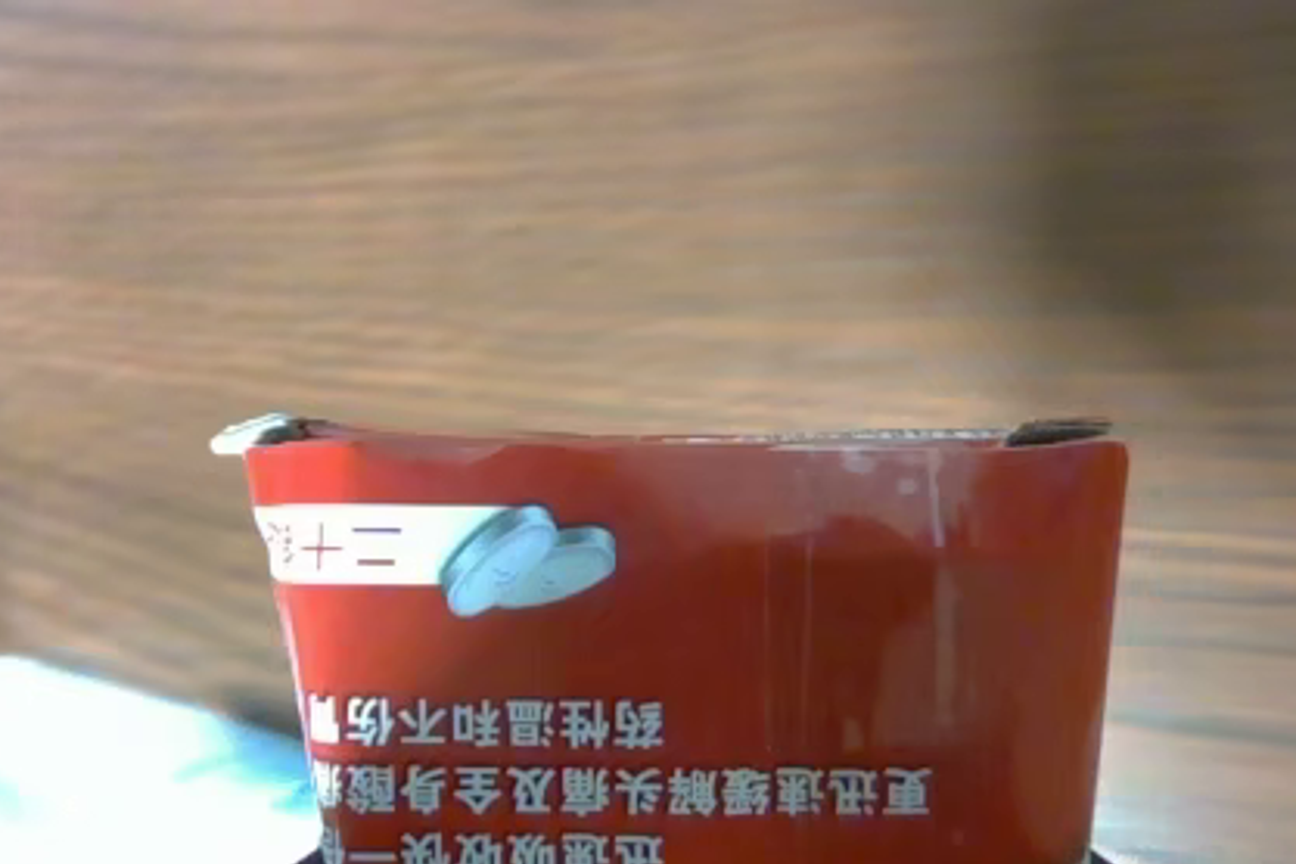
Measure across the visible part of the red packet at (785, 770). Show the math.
True size: about 5.8 cm
Opposite edges: (316, 767), (1096, 773)
Size in the image = sqrt((1096 - 316)^2 + (773 - 767)^2) = 780 px
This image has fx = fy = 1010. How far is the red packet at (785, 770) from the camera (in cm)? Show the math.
Depth = focal length * true size / size in the image = 1010 * 5.8 / 780 = 7.5 cm
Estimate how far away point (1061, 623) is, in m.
0.072
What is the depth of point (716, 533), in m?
0.070
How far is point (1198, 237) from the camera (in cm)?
19.4
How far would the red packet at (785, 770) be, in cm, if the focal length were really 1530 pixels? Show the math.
Depth = focal length * true size / size in the image = 1530 * 5.8 / 780 = 11.4 cm
